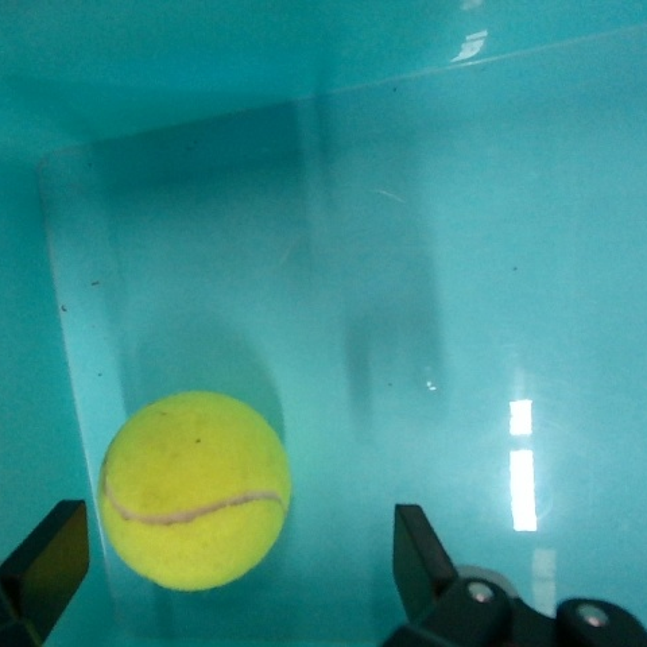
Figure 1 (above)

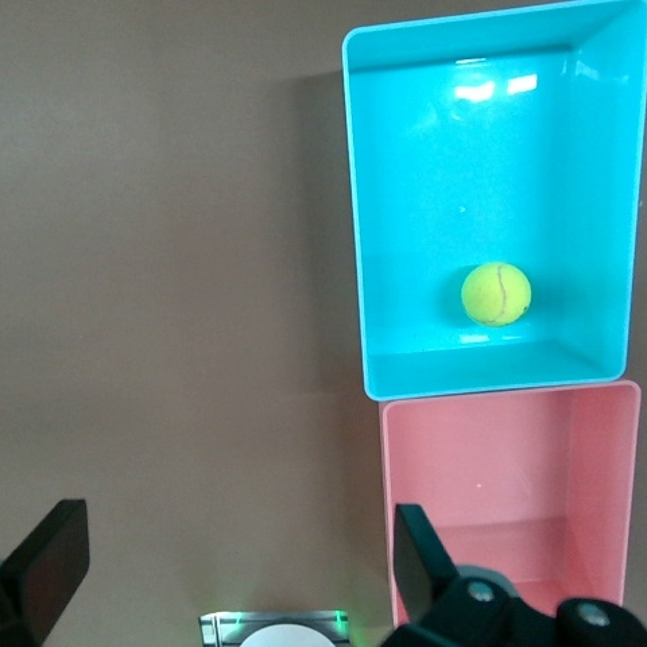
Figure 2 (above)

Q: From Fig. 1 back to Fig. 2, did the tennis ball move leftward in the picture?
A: no
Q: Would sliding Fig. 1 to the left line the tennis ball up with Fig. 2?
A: no
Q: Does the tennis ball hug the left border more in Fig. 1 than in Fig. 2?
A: yes
